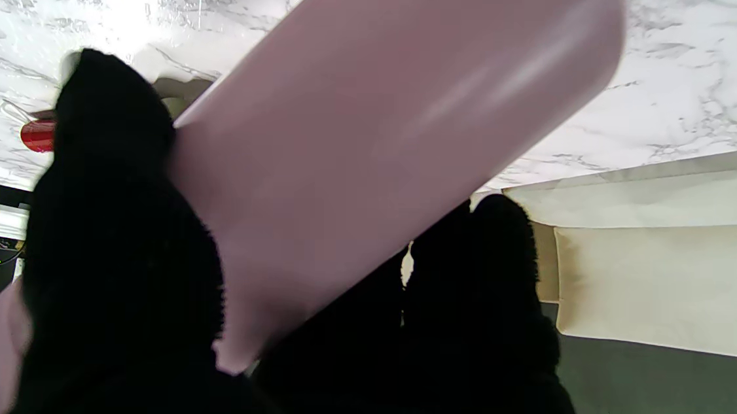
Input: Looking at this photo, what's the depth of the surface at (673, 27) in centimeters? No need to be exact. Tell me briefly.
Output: About 19 centimetres from the camera.
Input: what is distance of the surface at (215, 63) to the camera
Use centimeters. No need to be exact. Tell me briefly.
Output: 25 centimetres.
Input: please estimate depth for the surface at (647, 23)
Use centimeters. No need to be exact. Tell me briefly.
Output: Depth: 19 centimetres.
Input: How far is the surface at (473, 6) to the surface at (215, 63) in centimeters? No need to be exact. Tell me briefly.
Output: 22 centimetres
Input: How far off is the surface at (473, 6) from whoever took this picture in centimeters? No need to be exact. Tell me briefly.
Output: Depth: 8 centimetres.
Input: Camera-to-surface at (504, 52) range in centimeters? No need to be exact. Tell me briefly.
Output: It's 8 centimetres away.
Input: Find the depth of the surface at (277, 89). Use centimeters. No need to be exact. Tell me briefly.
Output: Depth: 8 centimetres.
